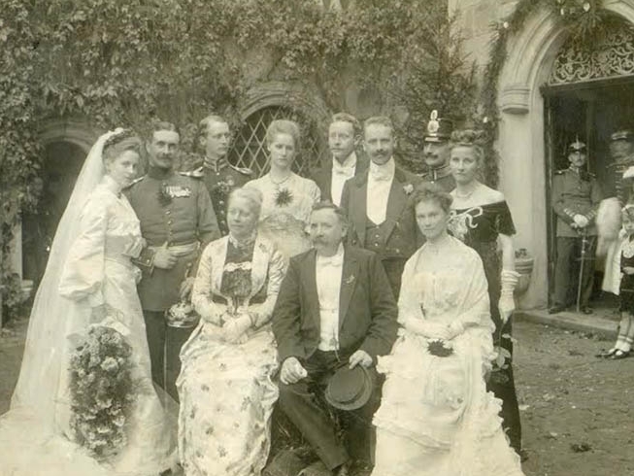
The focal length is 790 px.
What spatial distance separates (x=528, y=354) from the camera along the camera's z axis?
297 inches

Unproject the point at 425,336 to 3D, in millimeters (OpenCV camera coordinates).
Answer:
(562, 509, 4068)

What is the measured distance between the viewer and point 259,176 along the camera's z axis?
1045cm

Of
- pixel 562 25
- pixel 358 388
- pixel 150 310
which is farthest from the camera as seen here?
pixel 562 25

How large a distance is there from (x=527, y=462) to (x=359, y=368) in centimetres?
122

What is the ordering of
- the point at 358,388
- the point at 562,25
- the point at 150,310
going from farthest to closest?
the point at 562,25
the point at 150,310
the point at 358,388

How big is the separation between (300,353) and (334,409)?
37 cm

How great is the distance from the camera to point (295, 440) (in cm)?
437

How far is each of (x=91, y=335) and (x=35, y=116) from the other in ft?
17.5

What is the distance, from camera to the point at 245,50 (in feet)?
33.6

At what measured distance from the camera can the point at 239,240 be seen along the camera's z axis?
4549 mm

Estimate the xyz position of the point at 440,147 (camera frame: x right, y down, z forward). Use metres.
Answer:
(0.79, -0.58, 5.05)

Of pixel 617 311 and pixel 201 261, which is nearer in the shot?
pixel 201 261

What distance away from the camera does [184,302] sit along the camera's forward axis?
4908 millimetres

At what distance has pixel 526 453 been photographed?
462 cm

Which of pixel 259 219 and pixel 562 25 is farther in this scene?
pixel 562 25

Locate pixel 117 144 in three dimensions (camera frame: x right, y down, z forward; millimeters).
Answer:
(-1166, -549, 4649)

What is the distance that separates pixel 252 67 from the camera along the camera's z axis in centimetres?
1034

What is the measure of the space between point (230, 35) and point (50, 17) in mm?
2220

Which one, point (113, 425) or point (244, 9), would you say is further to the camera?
point (244, 9)

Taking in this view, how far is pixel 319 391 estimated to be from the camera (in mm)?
4270

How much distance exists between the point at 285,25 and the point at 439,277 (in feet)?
22.9

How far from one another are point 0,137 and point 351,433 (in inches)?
239
